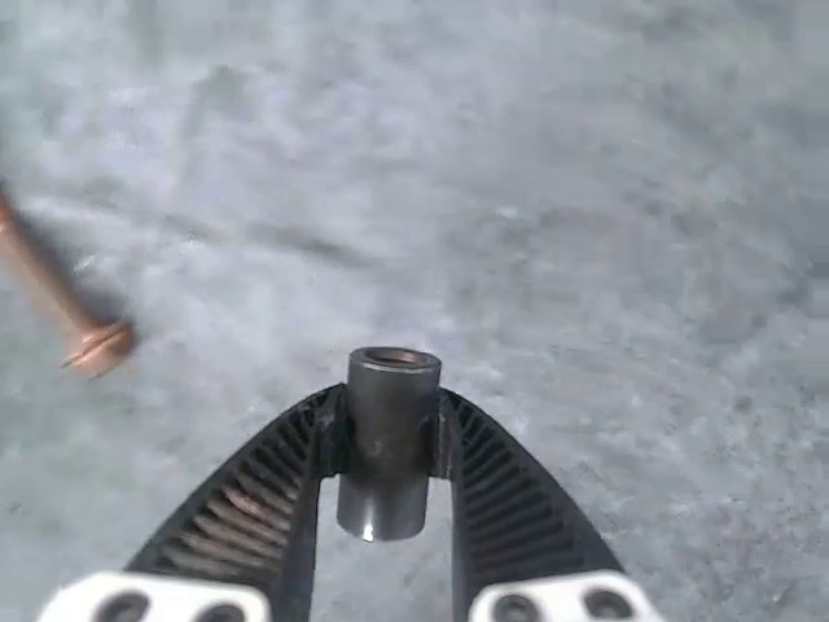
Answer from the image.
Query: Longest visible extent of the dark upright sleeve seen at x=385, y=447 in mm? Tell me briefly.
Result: Around 40 mm, longest side.
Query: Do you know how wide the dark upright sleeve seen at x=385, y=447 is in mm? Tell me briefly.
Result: The dark upright sleeve seen at x=385, y=447: about 19 mm.
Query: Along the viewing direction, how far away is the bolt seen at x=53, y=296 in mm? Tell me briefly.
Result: Depth: 174 mm.
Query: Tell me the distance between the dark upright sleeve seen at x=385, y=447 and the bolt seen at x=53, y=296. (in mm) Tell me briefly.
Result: The distance is about 120 mm.
